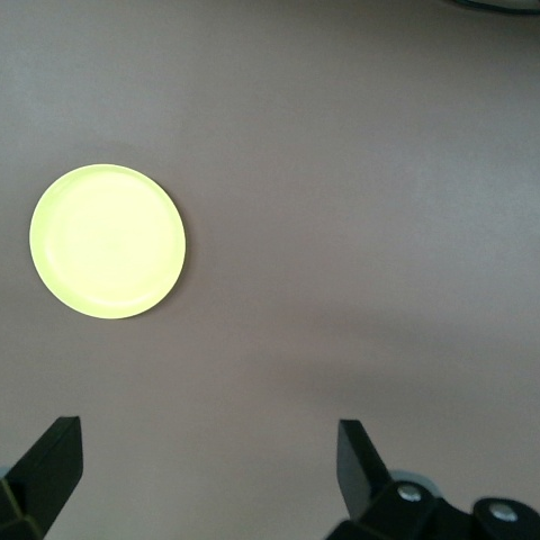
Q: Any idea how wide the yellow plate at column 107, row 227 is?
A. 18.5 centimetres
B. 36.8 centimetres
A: A. 18.5 centimetres
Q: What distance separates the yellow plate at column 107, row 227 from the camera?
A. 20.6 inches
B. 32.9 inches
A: A. 20.6 inches
